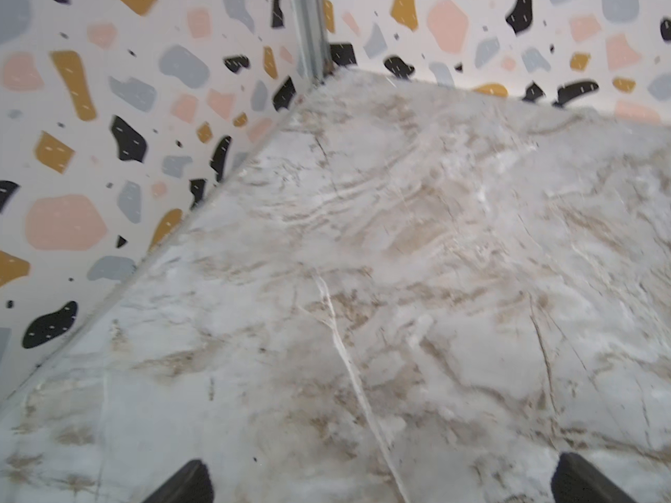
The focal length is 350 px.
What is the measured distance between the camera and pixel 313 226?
1.166 ft

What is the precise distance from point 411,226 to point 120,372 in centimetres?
26.5

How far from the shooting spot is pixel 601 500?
0.06 m

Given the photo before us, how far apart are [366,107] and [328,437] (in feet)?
1.28

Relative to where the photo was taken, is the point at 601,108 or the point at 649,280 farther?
the point at 601,108

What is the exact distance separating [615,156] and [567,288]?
0.20 metres

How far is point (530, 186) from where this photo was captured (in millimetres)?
351

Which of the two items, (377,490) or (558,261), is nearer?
(377,490)

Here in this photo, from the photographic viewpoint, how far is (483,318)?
0.27 meters

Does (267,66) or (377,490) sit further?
(267,66)

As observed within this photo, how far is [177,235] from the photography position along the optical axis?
37.8 cm

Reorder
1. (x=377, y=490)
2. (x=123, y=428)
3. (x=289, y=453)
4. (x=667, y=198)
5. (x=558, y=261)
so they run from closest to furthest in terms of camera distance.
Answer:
(x=377, y=490) < (x=289, y=453) < (x=123, y=428) < (x=558, y=261) < (x=667, y=198)

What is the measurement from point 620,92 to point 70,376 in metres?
0.64

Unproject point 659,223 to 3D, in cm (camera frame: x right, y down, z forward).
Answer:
(30.7, -2.5, 29.8)

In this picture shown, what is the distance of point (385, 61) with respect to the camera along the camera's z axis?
55.7 cm

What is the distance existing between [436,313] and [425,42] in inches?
15.81

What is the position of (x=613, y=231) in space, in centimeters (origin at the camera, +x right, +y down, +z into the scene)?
(26.1, -1.8, 30.0)

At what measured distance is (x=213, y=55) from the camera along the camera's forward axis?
44.9cm

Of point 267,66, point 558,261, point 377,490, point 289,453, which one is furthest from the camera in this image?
point 267,66

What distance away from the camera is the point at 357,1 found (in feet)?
1.71

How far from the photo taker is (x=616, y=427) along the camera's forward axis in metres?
0.20

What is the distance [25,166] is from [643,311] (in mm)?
506

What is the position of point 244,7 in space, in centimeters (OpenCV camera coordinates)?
(-10.6, -27.6, 47.0)
